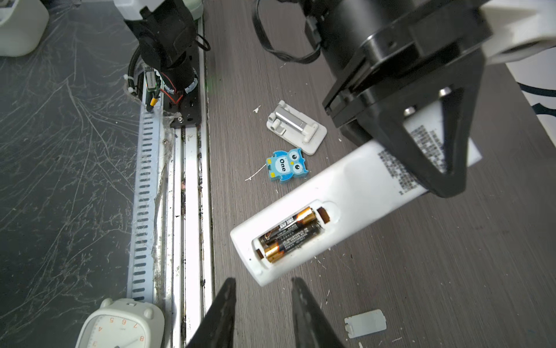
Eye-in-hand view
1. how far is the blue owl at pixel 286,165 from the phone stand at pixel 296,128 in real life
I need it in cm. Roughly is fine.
7 centimetres
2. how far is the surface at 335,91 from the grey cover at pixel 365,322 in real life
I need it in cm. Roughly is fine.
32 centimetres
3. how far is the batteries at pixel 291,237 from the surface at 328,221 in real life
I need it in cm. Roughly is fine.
3 centimetres
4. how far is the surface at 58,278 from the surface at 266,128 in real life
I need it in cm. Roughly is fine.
41 centimetres
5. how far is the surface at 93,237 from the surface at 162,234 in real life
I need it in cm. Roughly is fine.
11 centimetres
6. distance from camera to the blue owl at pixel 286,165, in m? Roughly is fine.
0.35 metres
